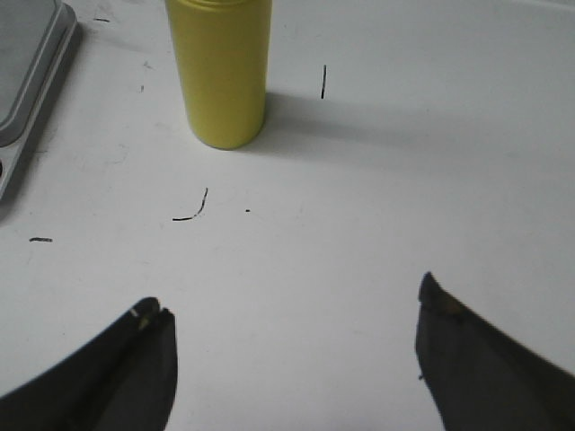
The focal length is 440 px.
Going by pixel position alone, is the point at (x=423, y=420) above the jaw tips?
no
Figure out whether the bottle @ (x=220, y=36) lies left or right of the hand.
left
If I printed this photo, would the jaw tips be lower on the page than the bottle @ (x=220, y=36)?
yes
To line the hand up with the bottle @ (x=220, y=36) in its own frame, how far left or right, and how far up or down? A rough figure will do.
left 4 centimetres and up 7 centimetres
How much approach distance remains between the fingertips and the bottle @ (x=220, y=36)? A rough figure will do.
around 17 centimetres
